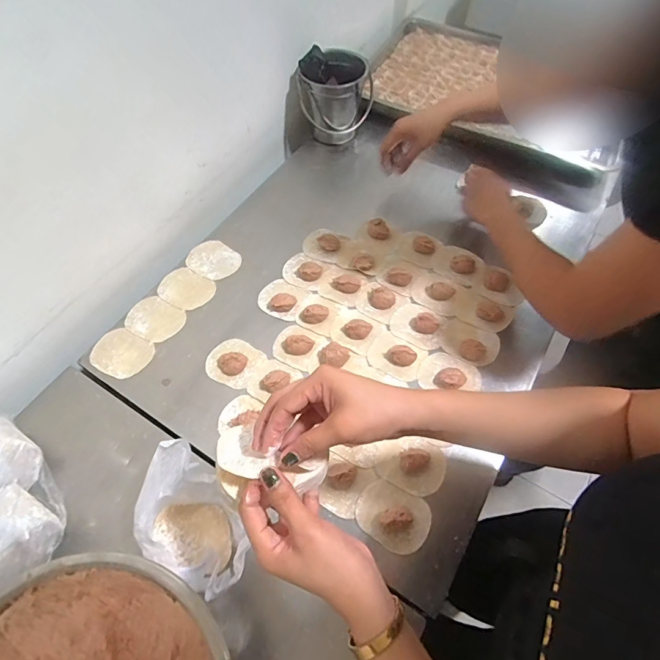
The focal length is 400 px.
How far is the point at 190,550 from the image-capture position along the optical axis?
46.9 centimetres

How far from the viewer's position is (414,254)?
0.716m

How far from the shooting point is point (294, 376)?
23.67 inches

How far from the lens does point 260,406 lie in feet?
1.905

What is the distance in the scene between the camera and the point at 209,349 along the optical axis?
0.634 metres

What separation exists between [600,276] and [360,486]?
378 millimetres

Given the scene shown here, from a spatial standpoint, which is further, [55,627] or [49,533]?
[49,533]

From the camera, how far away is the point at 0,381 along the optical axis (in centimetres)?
57.9

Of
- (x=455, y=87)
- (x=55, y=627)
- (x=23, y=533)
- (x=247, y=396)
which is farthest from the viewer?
(x=455, y=87)

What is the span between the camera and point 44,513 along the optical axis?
46.8 centimetres

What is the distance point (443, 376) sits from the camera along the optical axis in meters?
0.582

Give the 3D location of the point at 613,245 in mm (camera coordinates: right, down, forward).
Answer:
(295, -88, 415)

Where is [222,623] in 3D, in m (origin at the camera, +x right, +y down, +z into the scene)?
(-0.126, 0.345, 0.470)

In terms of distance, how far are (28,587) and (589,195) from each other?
1.043 metres

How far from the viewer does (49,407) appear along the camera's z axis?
1.919 ft

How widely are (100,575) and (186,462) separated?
0.132 metres

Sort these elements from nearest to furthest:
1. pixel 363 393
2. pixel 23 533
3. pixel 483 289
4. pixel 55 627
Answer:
1. pixel 363 393
2. pixel 55 627
3. pixel 23 533
4. pixel 483 289

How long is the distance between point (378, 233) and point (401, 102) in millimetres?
370

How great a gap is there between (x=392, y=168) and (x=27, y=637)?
80.0 cm

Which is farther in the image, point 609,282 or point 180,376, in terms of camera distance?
point 180,376

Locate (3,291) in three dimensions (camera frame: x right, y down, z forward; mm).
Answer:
(-458, -54, 559)

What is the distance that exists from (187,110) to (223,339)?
384mm
